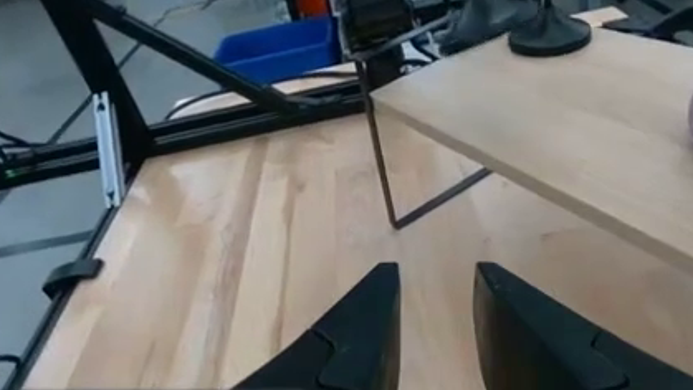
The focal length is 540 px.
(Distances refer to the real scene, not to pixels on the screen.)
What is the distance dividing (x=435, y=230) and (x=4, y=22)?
6.197 m

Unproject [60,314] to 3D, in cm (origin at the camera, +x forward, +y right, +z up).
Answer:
(54.5, -28.1, -11.8)

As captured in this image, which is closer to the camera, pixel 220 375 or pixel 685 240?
pixel 685 240

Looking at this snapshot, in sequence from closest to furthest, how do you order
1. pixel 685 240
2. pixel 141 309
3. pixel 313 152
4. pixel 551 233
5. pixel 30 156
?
pixel 685 240 < pixel 551 233 < pixel 141 309 < pixel 313 152 < pixel 30 156

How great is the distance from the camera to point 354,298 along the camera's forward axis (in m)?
0.087

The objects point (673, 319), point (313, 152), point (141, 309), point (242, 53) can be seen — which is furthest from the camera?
point (242, 53)

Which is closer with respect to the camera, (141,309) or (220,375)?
(220,375)

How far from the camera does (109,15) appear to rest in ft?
2.176

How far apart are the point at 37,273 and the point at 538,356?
7.945 ft

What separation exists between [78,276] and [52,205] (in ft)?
7.495

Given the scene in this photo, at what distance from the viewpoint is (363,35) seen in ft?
2.188

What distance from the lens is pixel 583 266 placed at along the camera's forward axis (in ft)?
1.405

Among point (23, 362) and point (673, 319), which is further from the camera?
point (23, 362)

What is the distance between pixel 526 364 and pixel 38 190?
10.076ft

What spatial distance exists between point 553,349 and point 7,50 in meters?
5.576

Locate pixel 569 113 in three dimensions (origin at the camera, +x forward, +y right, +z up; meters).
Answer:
(0.348, 0.150, 0.055)

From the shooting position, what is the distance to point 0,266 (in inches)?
88.25

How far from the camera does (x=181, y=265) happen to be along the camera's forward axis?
0.562 meters

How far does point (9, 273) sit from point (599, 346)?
2.542 meters

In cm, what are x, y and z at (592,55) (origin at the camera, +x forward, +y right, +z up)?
(40.8, 19.5, 11.0)

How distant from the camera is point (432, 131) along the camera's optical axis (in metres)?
0.379

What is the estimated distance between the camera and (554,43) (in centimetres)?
41.8

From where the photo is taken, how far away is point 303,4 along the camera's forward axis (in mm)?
2731
